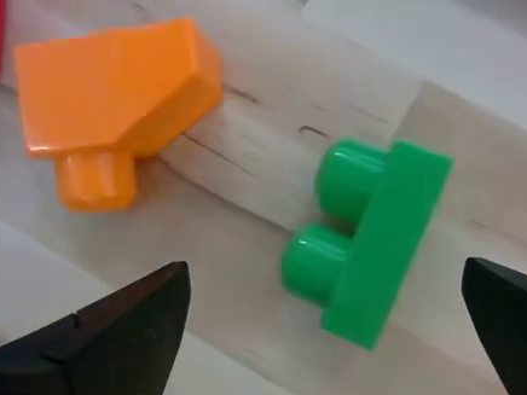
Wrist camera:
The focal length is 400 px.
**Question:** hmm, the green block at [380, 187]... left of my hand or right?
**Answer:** right

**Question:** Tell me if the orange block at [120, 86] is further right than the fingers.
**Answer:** no

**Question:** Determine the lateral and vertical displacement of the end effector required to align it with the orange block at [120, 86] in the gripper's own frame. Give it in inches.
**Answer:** left by 2.7 in, up by 2.0 in

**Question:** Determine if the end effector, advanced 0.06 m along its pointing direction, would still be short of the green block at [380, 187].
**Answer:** no

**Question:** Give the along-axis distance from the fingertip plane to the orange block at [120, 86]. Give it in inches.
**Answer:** 1.6 in

